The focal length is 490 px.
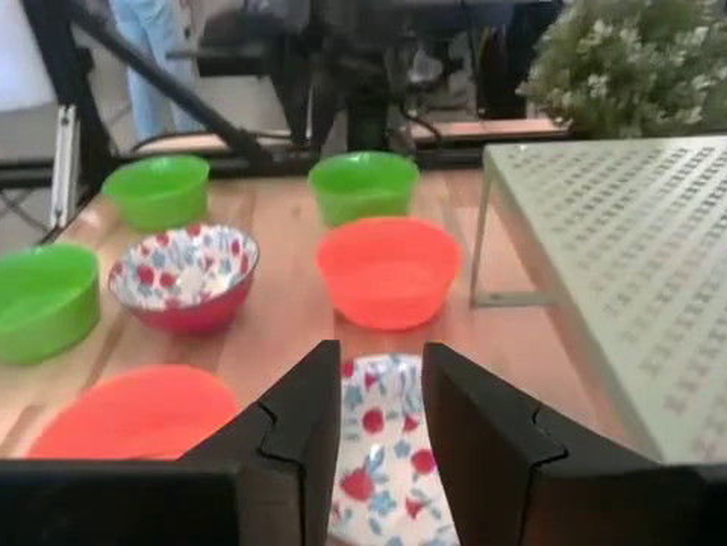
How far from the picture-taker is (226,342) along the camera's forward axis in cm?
39.2

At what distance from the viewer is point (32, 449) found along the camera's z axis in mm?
261

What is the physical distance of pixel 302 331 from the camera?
40.1 centimetres

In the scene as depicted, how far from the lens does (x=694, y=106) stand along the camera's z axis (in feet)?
1.382

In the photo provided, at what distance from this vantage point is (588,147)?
33.9 cm

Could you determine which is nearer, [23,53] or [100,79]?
[100,79]

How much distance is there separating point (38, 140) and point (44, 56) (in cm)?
291.9

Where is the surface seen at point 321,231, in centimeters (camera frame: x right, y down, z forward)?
(-4.6, -4.5, 53.1)

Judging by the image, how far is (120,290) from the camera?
1.212 ft

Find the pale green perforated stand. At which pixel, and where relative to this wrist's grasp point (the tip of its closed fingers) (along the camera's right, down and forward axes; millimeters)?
[667,273], offset (129, -19, 112)

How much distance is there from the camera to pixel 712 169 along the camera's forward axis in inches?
12.03

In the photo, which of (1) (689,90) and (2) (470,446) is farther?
(1) (689,90)

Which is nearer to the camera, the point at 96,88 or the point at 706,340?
the point at 706,340

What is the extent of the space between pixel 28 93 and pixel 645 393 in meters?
4.340

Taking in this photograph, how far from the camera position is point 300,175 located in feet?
2.128

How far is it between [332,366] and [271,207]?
511mm

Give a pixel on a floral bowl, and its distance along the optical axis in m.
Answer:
[380, 455], 0.293 m

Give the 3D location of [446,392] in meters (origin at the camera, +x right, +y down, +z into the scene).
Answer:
(0.015, 0.021, 0.089)
